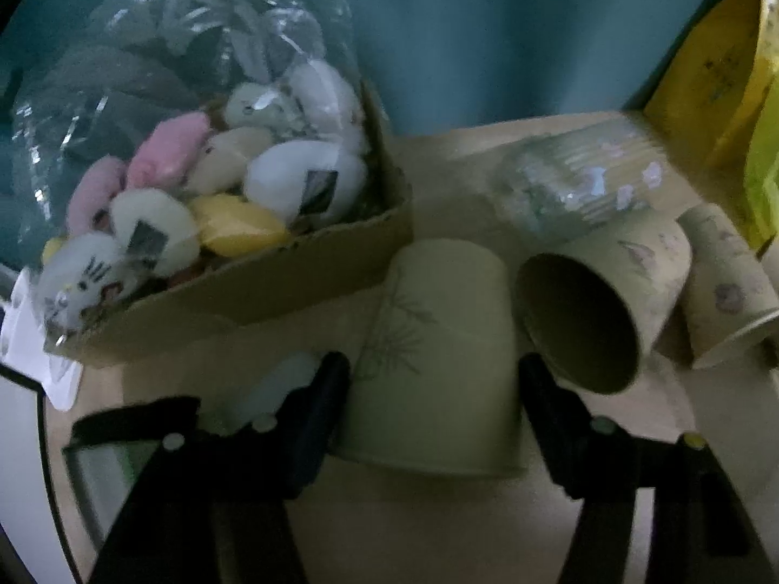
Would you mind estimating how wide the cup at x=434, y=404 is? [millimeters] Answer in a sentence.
I'd say 53 millimeters.

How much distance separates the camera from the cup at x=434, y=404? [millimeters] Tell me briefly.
Around 89 millimeters.

